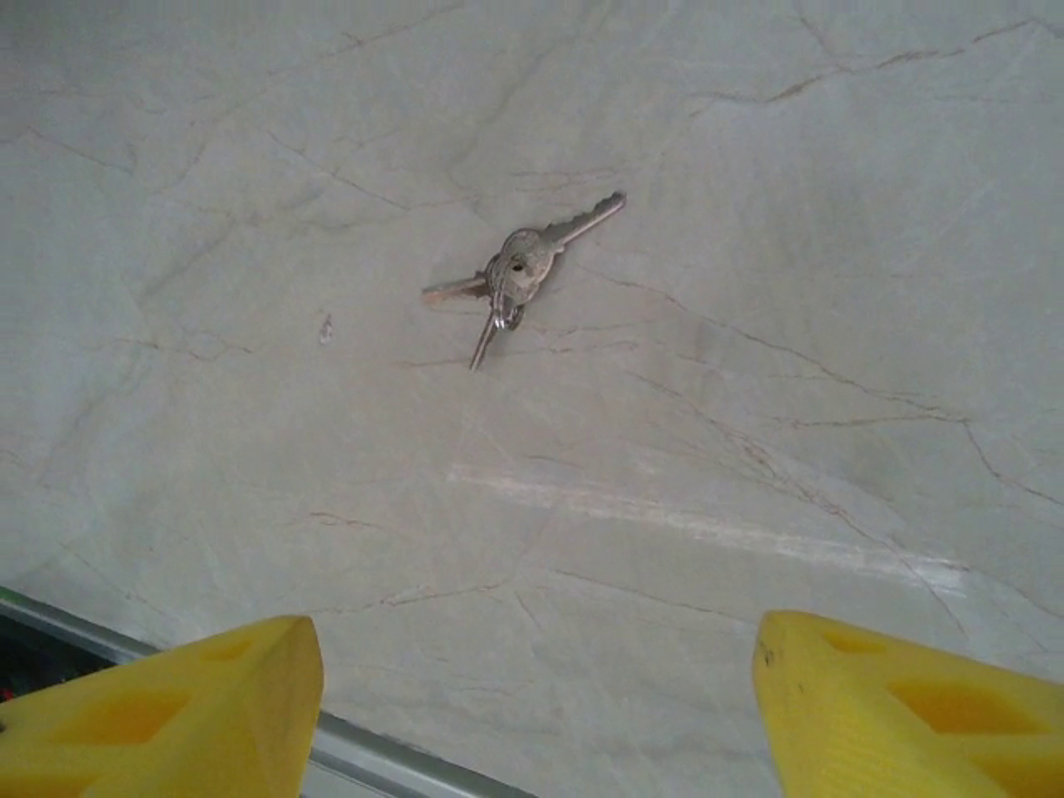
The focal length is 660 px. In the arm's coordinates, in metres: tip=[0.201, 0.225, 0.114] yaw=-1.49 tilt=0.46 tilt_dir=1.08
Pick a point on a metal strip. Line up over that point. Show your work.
Metal strip: pixel (383, 755)
Spot straight below the gripper: (674, 451)
Gap right in the image ≈ -0.111 m
Gap up in the image ≈ -0.140 m
Image right, in the arm's axes = (cos(yaw), sin(yaw)) = (cos(-1.49), sin(-1.49)) = (0.081, -0.997)
Image up, in the arm's axes = (-sin(yaw), cos(yaw)) = (0.997, 0.081)
Move = gap right × image right + gap up × image up = -0.111 × (0.081, -0.997) + (-0.140) × (0.997, 0.081) = (-0.149, 0.099) m
New position = tip + move = (0.201, 0.225) + (-0.149, 0.099) = (0.052, 0.324) m
Distance to move = √((-0.149)² + 0.099²) = 0.179 m
Lined up before moving (within 0.02 m)? 0.179 ≥ 0.02, so no
